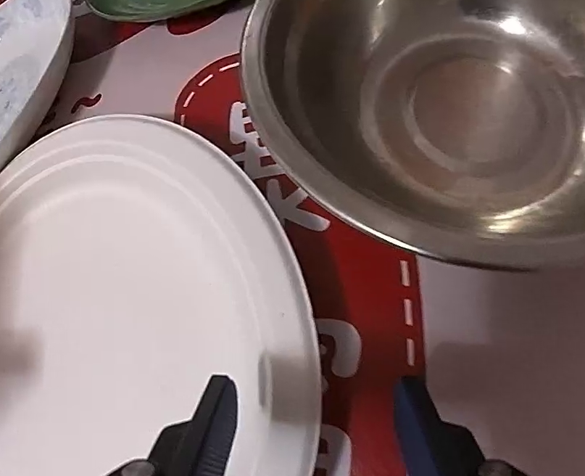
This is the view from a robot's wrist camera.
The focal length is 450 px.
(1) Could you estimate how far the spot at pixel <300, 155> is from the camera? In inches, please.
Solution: 4.5 inches.
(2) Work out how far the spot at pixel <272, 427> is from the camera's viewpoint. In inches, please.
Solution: 5.1 inches.
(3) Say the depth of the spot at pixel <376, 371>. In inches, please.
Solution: 5.6 inches.
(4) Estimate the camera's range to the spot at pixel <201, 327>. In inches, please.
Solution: 6.3 inches.
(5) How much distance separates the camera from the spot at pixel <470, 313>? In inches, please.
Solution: 5.4 inches.
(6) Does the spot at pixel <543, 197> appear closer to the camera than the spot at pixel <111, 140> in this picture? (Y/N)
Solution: Y.
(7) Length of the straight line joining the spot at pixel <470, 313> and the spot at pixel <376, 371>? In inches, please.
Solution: 1.5 inches.
